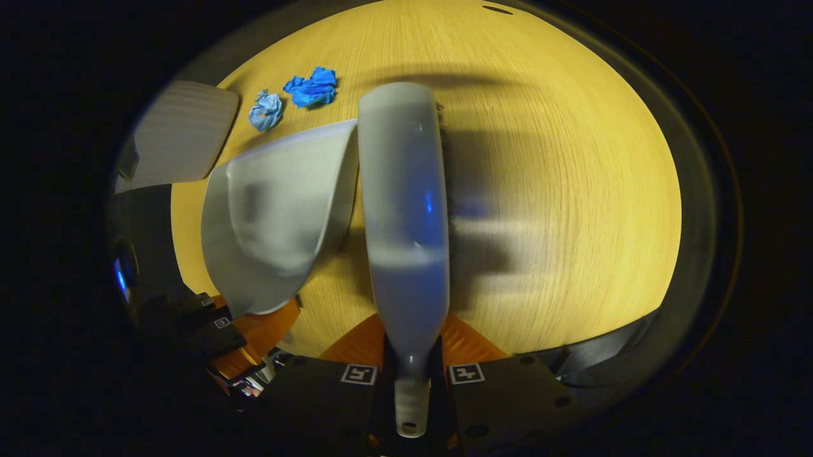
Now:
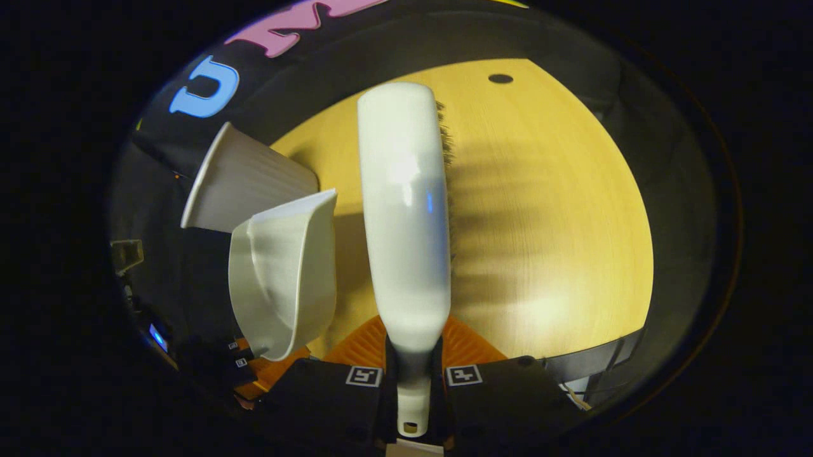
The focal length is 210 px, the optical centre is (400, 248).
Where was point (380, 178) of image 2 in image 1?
moved
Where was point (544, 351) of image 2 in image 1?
[522, 229]
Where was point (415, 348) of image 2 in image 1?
moved
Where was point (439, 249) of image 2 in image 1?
moved
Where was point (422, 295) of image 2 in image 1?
moved
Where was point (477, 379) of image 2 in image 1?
on the gripper
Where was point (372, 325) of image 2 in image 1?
on the gripper
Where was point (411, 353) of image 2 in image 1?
moved
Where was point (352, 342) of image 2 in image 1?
on the gripper
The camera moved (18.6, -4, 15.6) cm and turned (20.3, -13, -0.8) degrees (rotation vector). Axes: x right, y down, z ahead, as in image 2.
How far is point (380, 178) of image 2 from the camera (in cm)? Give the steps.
In image 1: it moved, so can't triangulate
Depth ≈ 7.9 cm
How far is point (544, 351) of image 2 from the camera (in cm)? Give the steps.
In image 1: (522, 229)
Lens distortion: too large to triangulate
Depth ≈ 15.7 cm
